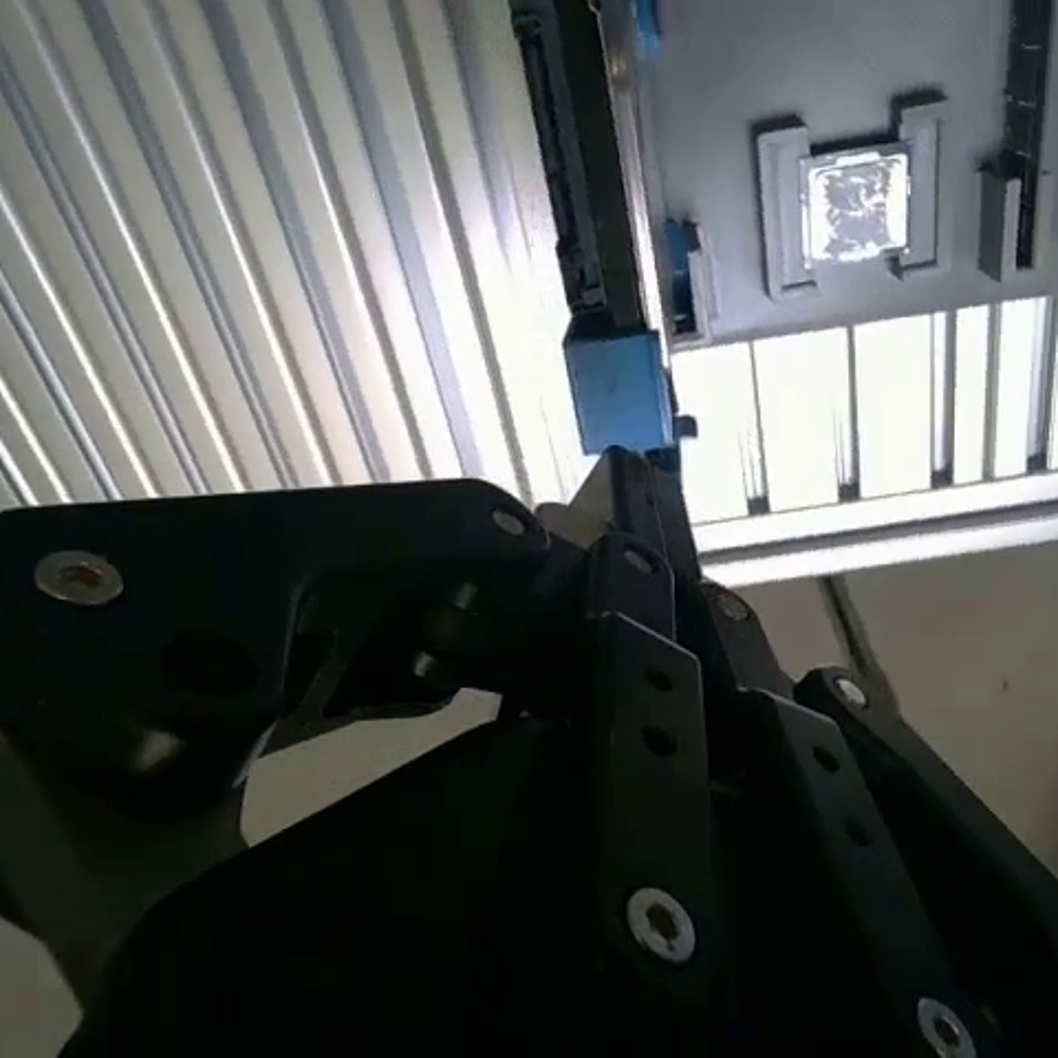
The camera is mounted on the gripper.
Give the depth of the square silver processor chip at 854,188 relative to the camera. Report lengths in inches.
11.5 in

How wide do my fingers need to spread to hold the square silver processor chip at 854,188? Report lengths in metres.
0.035 m

